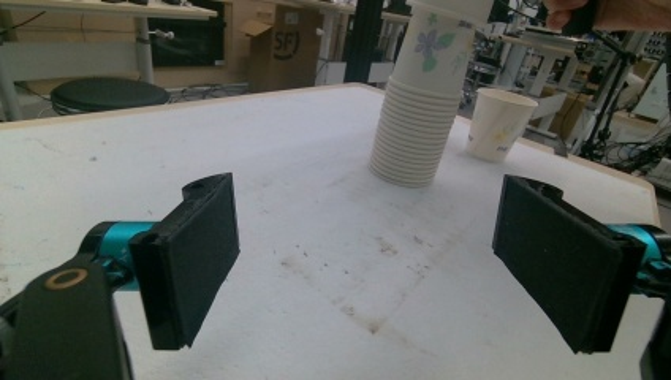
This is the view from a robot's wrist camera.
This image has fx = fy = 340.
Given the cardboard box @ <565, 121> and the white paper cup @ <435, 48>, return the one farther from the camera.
cardboard box
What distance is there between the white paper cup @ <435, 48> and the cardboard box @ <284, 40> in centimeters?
248.4
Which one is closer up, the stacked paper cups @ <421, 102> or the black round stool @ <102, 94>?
stacked paper cups
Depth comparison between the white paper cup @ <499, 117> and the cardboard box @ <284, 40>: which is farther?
cardboard box
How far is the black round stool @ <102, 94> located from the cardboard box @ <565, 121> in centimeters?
323.9
